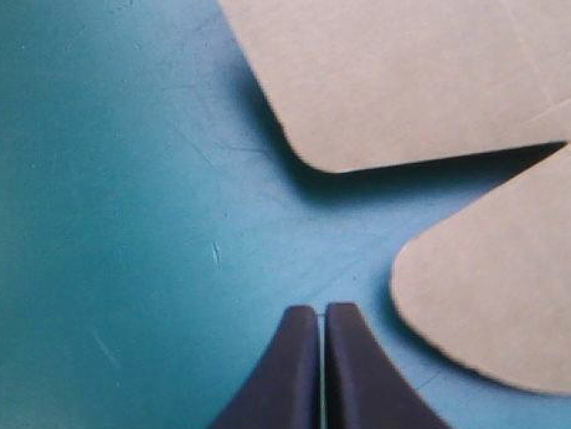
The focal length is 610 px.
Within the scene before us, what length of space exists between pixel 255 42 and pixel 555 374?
0.177 metres

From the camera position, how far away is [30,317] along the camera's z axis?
24.6cm

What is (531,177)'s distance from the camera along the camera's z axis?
253 mm

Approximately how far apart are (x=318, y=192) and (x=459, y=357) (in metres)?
0.087

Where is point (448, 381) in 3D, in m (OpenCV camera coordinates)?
(0.063, 0.064, 0.236)

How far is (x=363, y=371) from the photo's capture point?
9.0 centimetres

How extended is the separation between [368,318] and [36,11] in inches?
8.04

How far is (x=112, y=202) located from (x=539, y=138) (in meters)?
0.182

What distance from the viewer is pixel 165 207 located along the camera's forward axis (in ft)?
0.847

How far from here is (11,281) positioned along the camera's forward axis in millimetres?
251

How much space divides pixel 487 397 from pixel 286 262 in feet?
0.304

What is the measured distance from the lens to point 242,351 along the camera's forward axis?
0.241 m

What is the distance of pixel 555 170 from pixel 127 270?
181 millimetres

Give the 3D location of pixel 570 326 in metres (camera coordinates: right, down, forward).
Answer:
(0.110, 0.043, 0.236)

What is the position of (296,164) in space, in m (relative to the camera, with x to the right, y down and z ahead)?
(0.005, -0.021, 0.263)

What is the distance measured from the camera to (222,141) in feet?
0.877

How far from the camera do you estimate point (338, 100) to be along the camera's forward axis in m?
0.254

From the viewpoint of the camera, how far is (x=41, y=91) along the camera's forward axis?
27.5 centimetres
